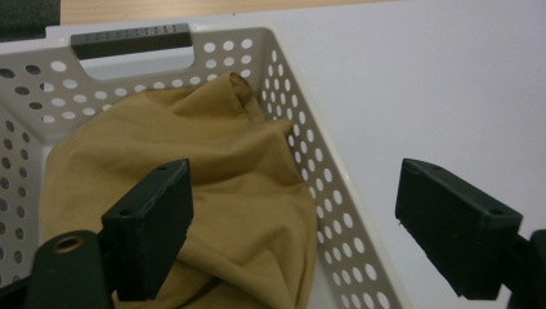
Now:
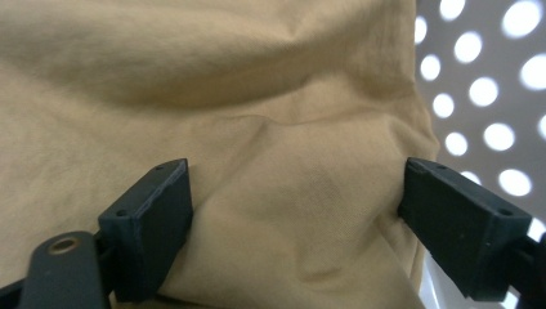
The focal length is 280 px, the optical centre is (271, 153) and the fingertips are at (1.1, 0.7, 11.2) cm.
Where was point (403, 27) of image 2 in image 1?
[283, 149]
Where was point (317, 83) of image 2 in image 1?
[245, 175]
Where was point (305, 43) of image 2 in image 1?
[234, 155]
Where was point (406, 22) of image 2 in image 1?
[284, 147]
